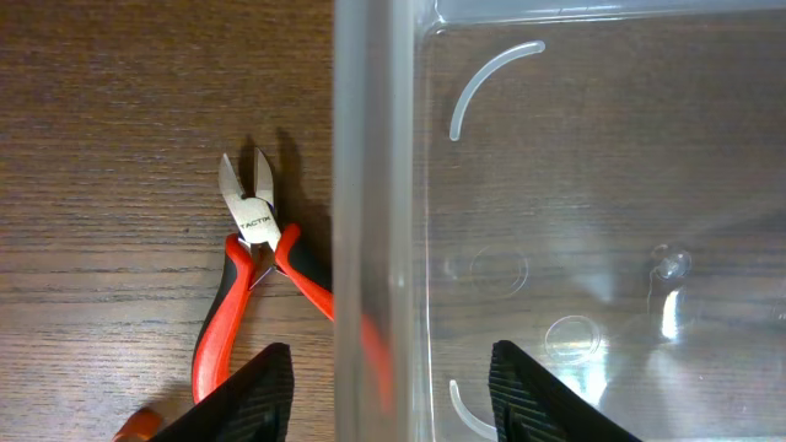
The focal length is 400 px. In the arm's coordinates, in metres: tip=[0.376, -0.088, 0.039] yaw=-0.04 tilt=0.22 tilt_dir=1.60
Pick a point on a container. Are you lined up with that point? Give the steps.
Container: pixel (571, 233)
Spot straight below the gripper: (394, 280)
Error right in the image ~ 0.062 m
Error up in the image ~ 0.019 m
Image right, in the arm's axes = (cos(yaw), sin(yaw)) = (cos(-0.04), sin(-0.04)) = (0.999, -0.040)
Image up, in the arm's axes = (-sin(yaw), cos(yaw)) = (0.040, 0.999)
Move = error right * image right + error up * image up = 0.062 * (0.999, -0.040) + 0.019 * (0.040, 0.999) = (0.063, 0.017) m
New position = tip + move = (0.376, -0.088) + (0.063, 0.017) = (0.439, -0.071) m
Length of the move = sqrt(0.063**2 + 0.017**2) = 0.065 m
Lined up (within 0.02 m)? 0.065 >= 0.02, so no
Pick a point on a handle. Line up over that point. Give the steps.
Handle: pixel (225, 314)
Spot straight below the gripper: (394, 280)
Error right in the image ~ -0.058 m
Error up in the image ~ -0.008 m
Image right, in the arm's axes = (cos(yaw), sin(yaw)) = (cos(-0.04), sin(-0.04)) = (0.999, -0.040)
Image up, in the arm's axes = (-sin(yaw), cos(yaw)) = (0.040, 0.999)
Move = error right * image right + error up * image up = -0.058 * (0.999, -0.040) + (-0.008) * (0.040, 0.999) = (-0.058, -0.006) m
New position = tip + move = (0.376, -0.088) + (-0.058, -0.006) = (0.318, -0.094) m
Length of the move = sqrt((-0.058)**2 + (-0.006)**2) = 0.058 m
Lined up already (within 0.02 m)? 0.058 >= 0.02, so no
